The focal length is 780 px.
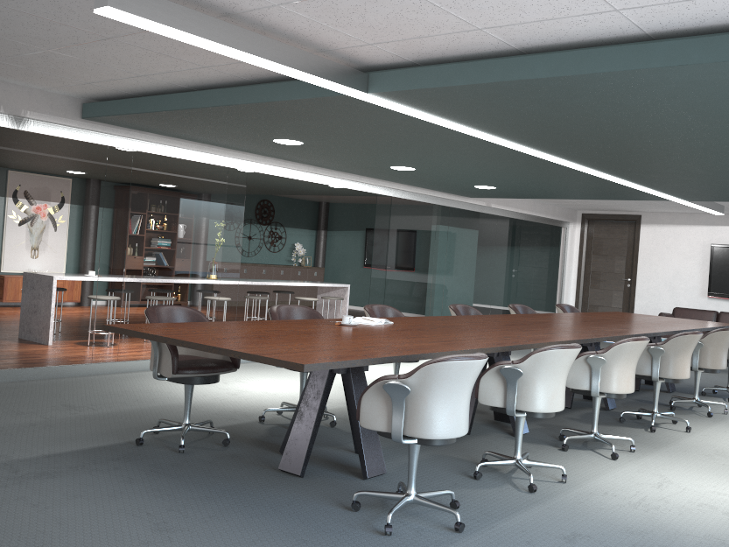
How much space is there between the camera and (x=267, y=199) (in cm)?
1569

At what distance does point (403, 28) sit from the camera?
3533 mm

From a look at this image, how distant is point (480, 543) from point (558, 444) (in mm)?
2061

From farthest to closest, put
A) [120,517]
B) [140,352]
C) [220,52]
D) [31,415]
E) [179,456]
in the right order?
1. [140,352]
2. [31,415]
3. [179,456]
4. [220,52]
5. [120,517]

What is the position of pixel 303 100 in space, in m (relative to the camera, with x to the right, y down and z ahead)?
(-0.36, -1.03, 4.60)

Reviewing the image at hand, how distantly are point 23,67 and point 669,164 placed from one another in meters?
4.69

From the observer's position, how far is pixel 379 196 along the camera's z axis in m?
9.18

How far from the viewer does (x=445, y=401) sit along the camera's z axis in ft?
10.6

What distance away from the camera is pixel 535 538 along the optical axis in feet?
10.8

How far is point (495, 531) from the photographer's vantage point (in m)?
3.34

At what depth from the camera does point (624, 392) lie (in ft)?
15.7

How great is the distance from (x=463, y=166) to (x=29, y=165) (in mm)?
3650

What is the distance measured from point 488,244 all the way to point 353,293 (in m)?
5.62

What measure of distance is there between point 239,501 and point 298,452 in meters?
0.53

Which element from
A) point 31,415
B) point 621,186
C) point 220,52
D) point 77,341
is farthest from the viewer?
point 621,186

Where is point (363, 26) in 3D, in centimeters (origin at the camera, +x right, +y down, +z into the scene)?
(0, -114, 356)

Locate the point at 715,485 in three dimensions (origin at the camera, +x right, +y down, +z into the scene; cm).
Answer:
(198, 119, 432)

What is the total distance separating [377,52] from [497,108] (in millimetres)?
816

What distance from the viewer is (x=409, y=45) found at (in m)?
3.80

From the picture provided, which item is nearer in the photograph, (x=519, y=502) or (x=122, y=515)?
(x=122, y=515)

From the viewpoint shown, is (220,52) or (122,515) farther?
(220,52)

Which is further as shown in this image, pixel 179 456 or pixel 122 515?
pixel 179 456

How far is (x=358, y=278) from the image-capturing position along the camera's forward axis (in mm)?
16296
